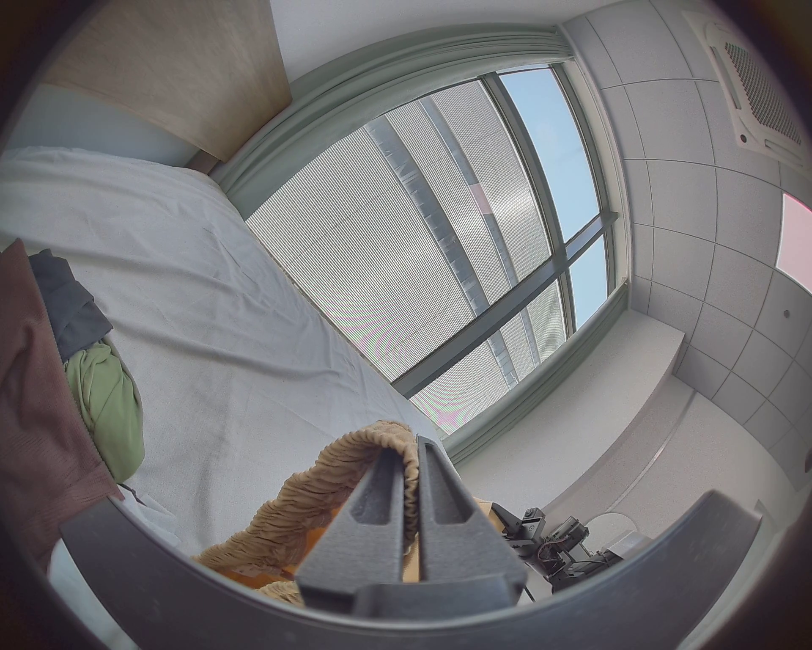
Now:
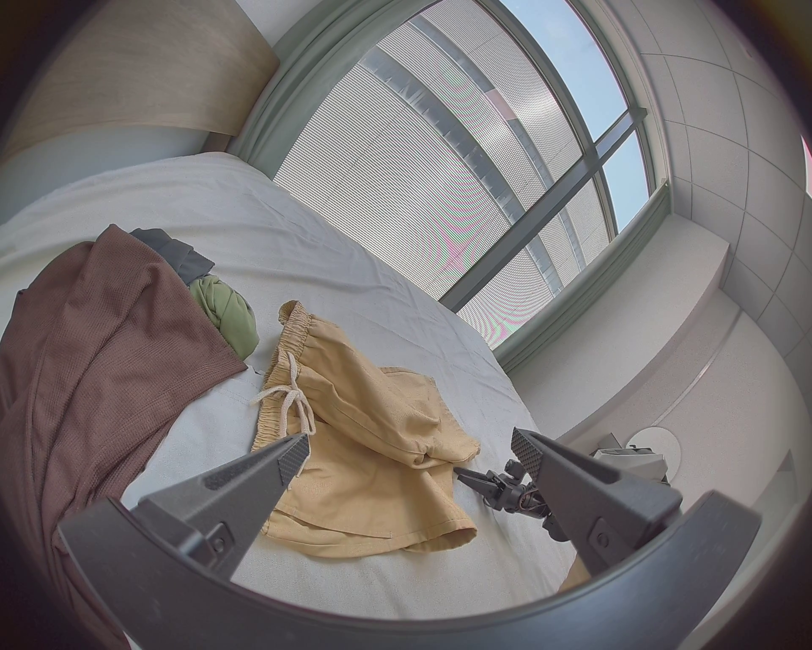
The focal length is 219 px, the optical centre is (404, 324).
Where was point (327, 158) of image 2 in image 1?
[307, 214]
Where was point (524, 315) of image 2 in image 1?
[477, 406]
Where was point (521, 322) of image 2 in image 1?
[474, 413]
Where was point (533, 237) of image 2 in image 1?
[494, 332]
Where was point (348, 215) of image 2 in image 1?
[314, 278]
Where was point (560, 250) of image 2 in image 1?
[519, 346]
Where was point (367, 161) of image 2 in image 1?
[347, 228]
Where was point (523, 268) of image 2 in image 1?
[481, 361]
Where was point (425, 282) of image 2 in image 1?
[383, 360]
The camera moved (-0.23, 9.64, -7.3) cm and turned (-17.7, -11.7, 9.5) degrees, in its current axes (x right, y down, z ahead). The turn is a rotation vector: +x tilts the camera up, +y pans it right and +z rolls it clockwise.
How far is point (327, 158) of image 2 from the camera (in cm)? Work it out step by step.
Same point in image 1: (307, 214)
Lens distortion: too large to triangulate
Estimated depth: about 86.9 cm
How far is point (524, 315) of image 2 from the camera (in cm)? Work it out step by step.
Same point in image 1: (477, 406)
Lens distortion: too large to triangulate
Estimated depth: about 174.7 cm
